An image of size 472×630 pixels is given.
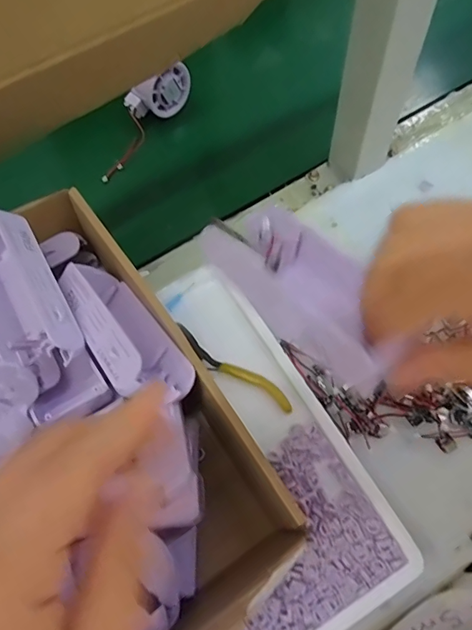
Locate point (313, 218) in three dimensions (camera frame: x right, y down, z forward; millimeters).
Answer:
(74, -92, 437)

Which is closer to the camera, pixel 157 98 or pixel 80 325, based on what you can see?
pixel 80 325

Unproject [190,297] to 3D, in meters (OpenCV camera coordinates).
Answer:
(-0.039, -0.015, 0.387)

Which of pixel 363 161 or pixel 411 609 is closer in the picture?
pixel 411 609

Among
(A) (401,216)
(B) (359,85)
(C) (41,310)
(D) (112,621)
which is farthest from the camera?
(B) (359,85)

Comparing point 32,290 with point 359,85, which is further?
point 359,85

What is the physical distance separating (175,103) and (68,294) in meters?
0.33

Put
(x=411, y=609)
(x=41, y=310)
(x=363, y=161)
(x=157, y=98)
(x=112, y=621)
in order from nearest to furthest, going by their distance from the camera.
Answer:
(x=112, y=621) < (x=41, y=310) < (x=411, y=609) < (x=363, y=161) < (x=157, y=98)

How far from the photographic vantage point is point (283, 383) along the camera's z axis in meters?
0.35

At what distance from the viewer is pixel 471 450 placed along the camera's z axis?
34.0 cm

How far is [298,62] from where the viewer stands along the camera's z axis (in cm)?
58.4

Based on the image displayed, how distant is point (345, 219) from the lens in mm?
434

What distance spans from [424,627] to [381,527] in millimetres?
62

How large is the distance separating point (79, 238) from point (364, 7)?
266mm

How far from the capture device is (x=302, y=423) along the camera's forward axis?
340 mm

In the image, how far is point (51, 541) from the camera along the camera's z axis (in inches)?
4.58

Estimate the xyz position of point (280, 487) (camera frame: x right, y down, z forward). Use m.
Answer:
(0.024, 0.092, 0.246)

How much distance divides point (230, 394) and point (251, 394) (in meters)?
0.02

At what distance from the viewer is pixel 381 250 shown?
18.5 centimetres

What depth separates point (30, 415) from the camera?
25.8cm

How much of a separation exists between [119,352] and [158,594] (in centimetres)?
12.3

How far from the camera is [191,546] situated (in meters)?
0.28

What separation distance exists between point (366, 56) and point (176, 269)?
0.23 m
